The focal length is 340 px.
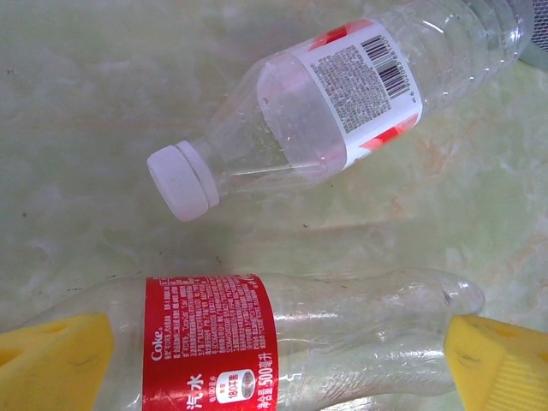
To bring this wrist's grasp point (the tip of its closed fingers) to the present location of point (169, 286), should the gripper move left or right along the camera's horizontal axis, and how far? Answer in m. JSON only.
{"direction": "left", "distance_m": 0.040}

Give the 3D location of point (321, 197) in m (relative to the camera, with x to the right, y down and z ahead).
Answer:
(0.028, -0.005, 0.199)

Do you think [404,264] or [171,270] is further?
[404,264]

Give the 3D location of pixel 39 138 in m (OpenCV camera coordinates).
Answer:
(-0.109, -0.031, 0.155)

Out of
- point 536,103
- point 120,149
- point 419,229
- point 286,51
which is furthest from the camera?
point 536,103

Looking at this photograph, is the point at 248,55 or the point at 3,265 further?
the point at 248,55

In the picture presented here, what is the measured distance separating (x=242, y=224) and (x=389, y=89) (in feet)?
0.321

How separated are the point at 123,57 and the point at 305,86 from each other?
0.100 m

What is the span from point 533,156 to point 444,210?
0.105 metres

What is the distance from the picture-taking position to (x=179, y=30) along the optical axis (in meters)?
0.182

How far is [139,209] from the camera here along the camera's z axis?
16.6 cm

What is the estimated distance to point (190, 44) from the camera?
0.183 m

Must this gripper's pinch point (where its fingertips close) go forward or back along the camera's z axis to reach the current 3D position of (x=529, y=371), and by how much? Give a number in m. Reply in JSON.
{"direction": "back", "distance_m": 0.031}

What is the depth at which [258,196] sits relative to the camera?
187 millimetres

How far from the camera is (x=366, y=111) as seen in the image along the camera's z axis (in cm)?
14.4

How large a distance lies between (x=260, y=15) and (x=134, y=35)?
2.91 inches

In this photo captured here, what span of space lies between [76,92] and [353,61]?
13.2cm

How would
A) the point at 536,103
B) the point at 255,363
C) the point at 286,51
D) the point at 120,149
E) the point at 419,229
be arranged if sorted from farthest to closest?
1. the point at 536,103
2. the point at 419,229
3. the point at 120,149
4. the point at 286,51
5. the point at 255,363

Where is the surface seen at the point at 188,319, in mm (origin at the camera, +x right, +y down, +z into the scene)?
(-29, 39, 115)

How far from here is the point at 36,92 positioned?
0.156 meters

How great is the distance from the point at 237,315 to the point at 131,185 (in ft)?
0.289

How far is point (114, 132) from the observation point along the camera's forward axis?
0.544 feet

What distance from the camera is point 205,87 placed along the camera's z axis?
0.183 metres

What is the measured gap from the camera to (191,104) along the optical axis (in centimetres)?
18.0

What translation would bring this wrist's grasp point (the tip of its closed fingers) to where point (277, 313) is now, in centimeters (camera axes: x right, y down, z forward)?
(0.0, 1.1, 3.2)

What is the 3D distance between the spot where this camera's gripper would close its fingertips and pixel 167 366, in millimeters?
43

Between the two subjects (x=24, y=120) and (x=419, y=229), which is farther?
(x=419, y=229)
